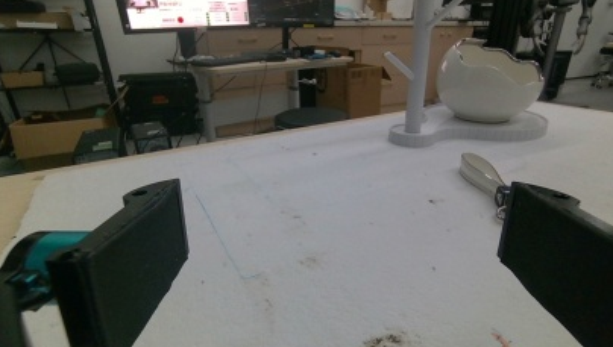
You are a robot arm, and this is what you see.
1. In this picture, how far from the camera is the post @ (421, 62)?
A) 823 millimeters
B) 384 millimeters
B
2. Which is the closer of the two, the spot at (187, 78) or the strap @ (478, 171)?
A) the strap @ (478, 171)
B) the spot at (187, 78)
A
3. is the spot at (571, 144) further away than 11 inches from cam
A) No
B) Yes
B
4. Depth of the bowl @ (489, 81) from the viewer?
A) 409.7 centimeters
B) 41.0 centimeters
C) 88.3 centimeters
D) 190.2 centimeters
B
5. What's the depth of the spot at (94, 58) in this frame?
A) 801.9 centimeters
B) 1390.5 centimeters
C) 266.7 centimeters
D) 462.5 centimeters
C
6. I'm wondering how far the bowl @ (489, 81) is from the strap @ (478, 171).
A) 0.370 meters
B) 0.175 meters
B
